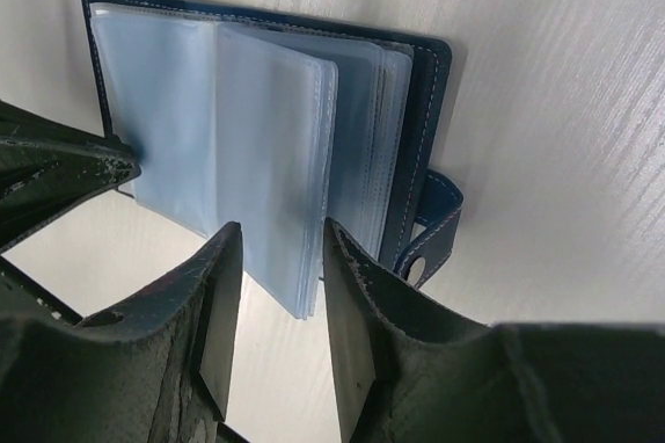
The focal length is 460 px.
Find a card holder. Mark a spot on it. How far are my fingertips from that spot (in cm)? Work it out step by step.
Where the fingertips would meet: pixel (282, 230), depth ≈ 14.9 cm
Card holder: pixel (300, 118), depth ≈ 14.9 cm
Ahead = object depth - fingertip depth = 14.9 - 14.9 = 0.0 cm
Right of the fingertips ≈ 0.6 cm
Down from the fingertips ≈ -3.6 cm
Distance = √(ahead² + right² + down²) = √(0.0² + 0.6² + (-3.6)²) = 3.6 cm
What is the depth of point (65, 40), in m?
0.224
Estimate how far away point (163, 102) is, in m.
0.194
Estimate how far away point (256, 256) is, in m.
0.181
